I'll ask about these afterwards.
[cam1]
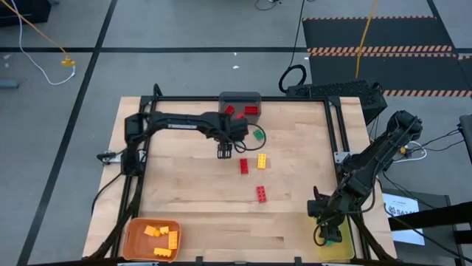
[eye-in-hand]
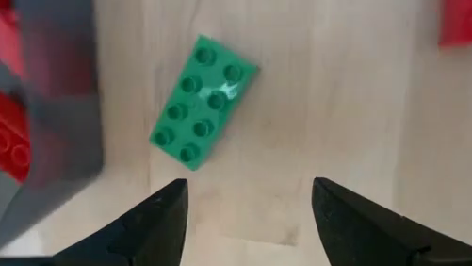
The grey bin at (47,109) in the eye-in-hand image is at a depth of 14.5 cm.
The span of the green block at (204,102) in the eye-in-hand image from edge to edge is 3.0 cm.
